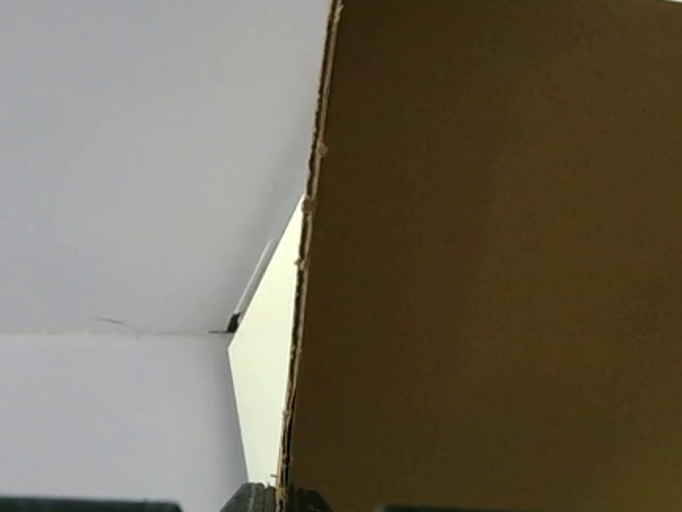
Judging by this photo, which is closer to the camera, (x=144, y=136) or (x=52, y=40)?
(x=52, y=40)

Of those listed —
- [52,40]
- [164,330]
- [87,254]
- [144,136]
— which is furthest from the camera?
[164,330]

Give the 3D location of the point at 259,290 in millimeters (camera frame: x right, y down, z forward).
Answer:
(-102, 42, 760)

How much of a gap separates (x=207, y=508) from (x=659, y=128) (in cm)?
71.1

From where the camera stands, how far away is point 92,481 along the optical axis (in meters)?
0.715

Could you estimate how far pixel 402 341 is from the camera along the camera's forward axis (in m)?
0.179

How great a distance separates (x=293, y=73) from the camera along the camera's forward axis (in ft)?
1.847

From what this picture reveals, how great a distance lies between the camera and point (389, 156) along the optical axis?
6.64 inches

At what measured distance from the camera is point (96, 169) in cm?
58.9

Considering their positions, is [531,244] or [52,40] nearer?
[531,244]

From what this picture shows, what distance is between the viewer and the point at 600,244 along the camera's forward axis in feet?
0.621

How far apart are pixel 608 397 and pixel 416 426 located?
60 mm

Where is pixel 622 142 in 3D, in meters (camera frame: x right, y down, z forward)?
(0.080, -0.033, 0.184)

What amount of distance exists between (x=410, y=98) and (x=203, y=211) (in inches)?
21.64

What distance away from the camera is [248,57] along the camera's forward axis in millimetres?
534

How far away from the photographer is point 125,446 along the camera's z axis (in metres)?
0.752

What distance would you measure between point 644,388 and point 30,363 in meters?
0.756

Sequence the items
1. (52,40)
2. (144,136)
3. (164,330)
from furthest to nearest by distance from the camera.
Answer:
(164,330) → (144,136) → (52,40)

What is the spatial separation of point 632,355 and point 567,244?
0.040 meters

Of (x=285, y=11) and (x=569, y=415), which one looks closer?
(x=569, y=415)

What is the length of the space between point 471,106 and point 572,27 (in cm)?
3.6

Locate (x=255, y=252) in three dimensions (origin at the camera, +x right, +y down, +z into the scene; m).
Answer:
(-0.109, -0.004, 0.781)

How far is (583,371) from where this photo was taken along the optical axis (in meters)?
0.193
